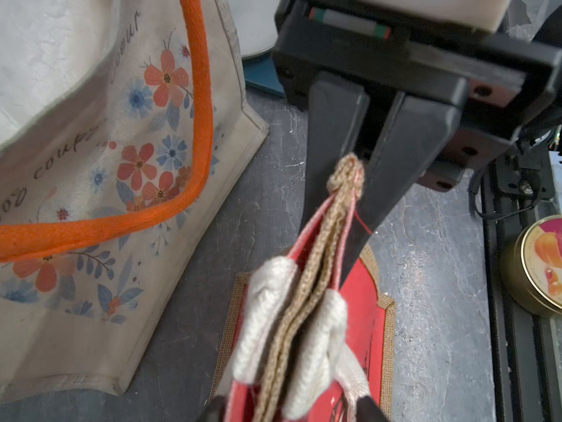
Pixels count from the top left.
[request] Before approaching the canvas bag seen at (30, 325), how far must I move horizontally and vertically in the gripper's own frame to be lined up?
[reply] Left: 17.8 cm; down: 3.9 cm.
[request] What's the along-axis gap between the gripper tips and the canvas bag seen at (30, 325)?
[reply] ~8.2 cm.
